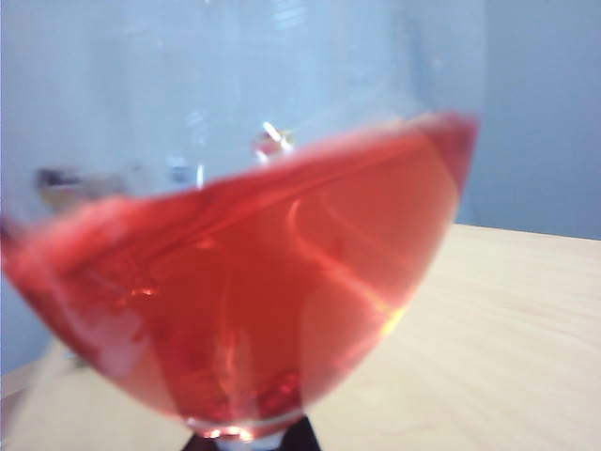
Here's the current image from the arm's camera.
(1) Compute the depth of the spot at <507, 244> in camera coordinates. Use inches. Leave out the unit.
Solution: 27.0
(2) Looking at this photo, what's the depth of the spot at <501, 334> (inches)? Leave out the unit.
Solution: 18.1
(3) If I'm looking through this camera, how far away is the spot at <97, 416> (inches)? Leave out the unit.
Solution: 22.5
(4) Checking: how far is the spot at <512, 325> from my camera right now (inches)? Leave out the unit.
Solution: 18.6
